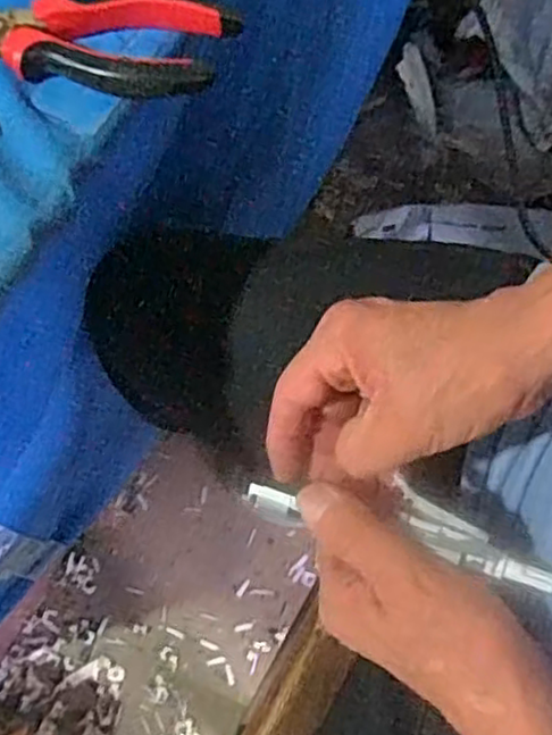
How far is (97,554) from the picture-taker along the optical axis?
36.16 inches

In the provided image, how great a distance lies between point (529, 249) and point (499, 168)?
11.4 cm

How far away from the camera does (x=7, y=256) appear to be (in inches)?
13.86

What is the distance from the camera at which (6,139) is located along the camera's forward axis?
37.1cm

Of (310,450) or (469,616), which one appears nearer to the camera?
(469,616)

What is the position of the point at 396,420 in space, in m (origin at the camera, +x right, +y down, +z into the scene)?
(0.048, 0.021, 0.313)

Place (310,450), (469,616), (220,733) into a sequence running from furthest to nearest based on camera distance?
(220,733) > (310,450) > (469,616)

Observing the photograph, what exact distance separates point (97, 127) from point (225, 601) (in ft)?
2.19

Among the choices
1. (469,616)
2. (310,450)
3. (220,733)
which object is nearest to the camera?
(469,616)

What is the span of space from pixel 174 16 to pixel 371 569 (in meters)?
0.28

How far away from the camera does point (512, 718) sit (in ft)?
0.96

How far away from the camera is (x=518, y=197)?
1008mm

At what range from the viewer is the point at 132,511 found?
93.4 centimetres

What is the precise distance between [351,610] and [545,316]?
0.467 feet

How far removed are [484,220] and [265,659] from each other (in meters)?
0.61

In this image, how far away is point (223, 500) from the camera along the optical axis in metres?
0.94

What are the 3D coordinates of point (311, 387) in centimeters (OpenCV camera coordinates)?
(1.5, 0.8, 33.7)

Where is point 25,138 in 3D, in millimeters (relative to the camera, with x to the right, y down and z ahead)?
(-124, -114, 371)

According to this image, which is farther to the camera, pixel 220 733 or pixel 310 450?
pixel 220 733

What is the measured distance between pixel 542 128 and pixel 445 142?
11.8 cm

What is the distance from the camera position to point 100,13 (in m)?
0.38

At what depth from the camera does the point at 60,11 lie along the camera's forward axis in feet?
1.22
